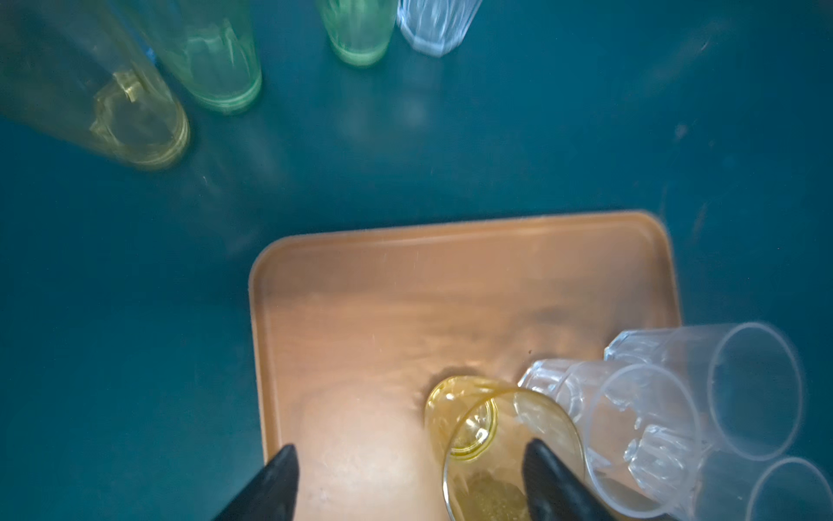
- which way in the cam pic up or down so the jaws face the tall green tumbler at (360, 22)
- Head up to aim at the tall green tumbler at (360, 22).
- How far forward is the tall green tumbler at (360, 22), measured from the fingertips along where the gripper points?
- I'd say 21.1 cm.
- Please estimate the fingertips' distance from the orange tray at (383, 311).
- Roughly 15.2 cm.
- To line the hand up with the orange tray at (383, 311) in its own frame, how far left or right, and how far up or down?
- The in-plane displacement from the gripper axis to the orange tray at (383, 311) amounts to 2.0 cm to the left and 3.9 cm down.
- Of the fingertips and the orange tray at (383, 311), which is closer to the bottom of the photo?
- The fingertips are closer to the bottom edge than the orange tray at (383, 311).
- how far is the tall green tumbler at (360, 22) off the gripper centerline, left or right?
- My estimate is 3.4 cm to the left.
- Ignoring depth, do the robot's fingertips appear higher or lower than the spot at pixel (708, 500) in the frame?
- In the frame, the robot's fingertips appear higher than the spot at pixel (708, 500).
